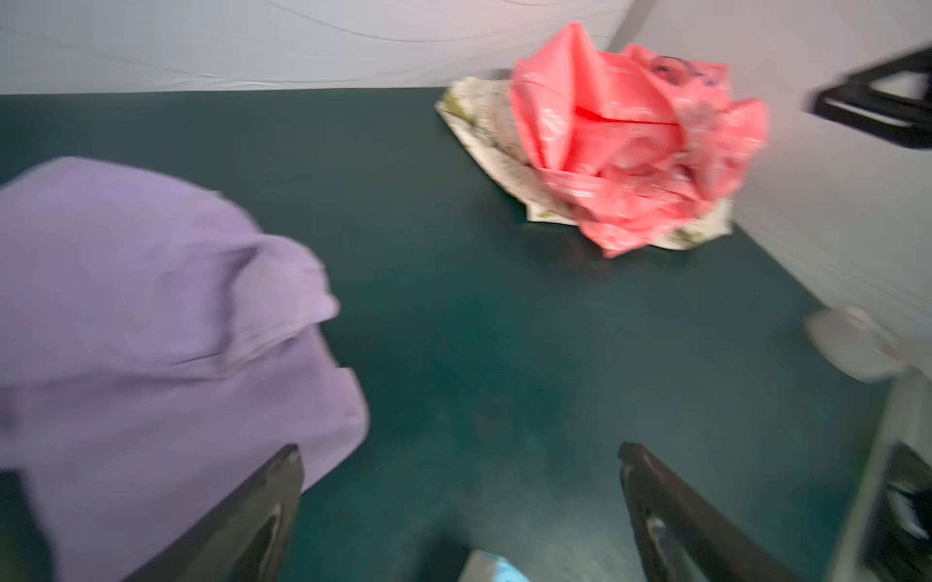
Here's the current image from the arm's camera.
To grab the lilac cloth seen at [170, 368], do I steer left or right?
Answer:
Left
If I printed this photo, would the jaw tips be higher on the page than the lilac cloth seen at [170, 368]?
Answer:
No
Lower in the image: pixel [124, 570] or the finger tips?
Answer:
Pixel [124, 570]
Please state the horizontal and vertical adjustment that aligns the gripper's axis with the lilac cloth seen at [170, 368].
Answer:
175 mm left, then 44 mm down
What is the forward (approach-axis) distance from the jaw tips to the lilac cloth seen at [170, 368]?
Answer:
95 mm
